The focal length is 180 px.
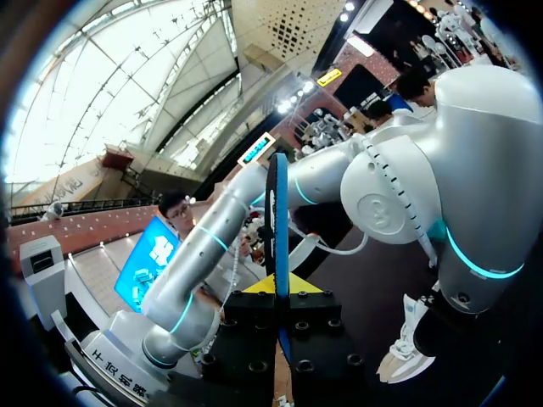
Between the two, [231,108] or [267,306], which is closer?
[267,306]

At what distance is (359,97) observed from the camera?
16.098 ft

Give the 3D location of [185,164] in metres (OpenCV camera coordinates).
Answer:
(-3.974, -1.810, 6.316)

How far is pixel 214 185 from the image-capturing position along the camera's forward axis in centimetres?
734.4

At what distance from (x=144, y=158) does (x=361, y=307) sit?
20.801 ft

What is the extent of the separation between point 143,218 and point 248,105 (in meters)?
5.18

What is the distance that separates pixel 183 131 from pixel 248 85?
2929 millimetres

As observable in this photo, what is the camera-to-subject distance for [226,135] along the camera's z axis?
6428 millimetres

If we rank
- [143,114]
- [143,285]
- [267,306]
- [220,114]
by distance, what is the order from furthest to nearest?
[220,114] → [143,114] → [143,285] → [267,306]

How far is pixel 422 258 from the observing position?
1.404 ft

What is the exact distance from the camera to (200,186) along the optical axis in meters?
7.31

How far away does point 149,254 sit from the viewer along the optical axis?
1.20m

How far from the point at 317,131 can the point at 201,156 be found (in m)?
4.76

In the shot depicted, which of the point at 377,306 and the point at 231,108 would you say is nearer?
the point at 377,306

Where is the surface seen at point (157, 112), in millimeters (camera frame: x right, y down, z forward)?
(-3769, -2884, 3772)

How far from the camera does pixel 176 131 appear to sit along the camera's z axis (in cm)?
492.5

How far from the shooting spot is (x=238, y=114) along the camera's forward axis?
598.1 centimetres

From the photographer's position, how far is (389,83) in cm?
449.0

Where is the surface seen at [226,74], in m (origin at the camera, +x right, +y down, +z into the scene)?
(-1.971, -4.632, 4.633)

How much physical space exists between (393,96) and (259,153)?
568.1 centimetres

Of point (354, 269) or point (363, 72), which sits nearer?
point (354, 269)

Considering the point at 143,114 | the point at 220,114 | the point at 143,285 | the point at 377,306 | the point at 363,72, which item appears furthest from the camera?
the point at 220,114

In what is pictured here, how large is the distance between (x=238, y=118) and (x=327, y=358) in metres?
7.20
